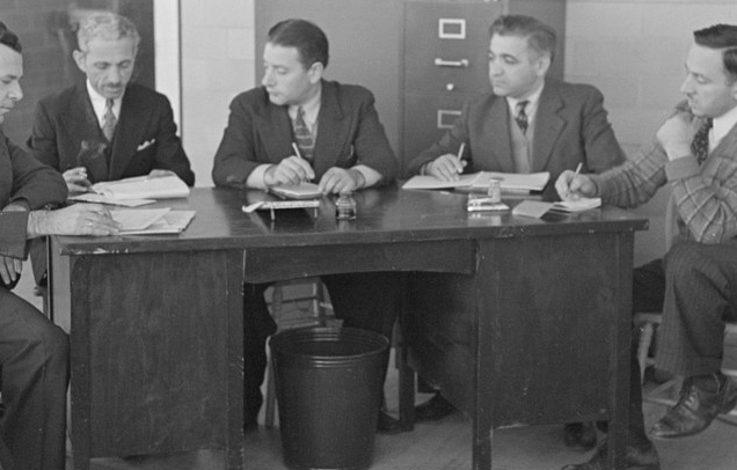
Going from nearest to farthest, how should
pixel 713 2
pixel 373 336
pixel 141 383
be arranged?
1. pixel 141 383
2. pixel 373 336
3. pixel 713 2

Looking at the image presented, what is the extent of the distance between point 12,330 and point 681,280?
6.19 ft

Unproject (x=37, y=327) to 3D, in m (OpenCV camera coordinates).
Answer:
(-0.86, 0.24, 3.79)

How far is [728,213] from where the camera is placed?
165 inches

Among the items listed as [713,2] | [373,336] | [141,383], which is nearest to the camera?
[141,383]

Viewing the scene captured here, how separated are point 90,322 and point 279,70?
4.16 ft

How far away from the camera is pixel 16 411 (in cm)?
377

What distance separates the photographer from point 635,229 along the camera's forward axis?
4.00 meters

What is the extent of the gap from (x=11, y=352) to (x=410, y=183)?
4.65 feet

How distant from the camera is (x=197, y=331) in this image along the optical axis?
3.78 metres

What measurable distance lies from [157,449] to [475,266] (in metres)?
0.98

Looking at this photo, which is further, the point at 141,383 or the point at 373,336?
the point at 373,336

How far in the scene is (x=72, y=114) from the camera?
474 cm

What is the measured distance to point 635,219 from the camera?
157 inches

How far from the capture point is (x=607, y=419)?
13.6 feet

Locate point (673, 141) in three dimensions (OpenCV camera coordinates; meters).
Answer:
(0.90, -0.28, 4.29)

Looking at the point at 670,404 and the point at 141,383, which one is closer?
the point at 141,383

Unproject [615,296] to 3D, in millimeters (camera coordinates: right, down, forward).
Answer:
(686, 172, 4038)

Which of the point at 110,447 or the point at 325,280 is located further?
the point at 325,280

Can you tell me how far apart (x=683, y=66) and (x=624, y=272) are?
76.5 inches

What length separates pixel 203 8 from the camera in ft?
21.5

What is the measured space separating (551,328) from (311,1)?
219cm

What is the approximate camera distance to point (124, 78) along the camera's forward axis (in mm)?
4705
